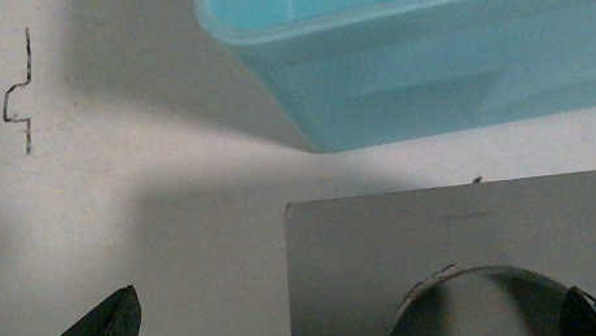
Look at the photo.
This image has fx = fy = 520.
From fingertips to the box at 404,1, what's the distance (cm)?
Approximately 6 cm.

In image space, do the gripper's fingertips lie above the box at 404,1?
No.

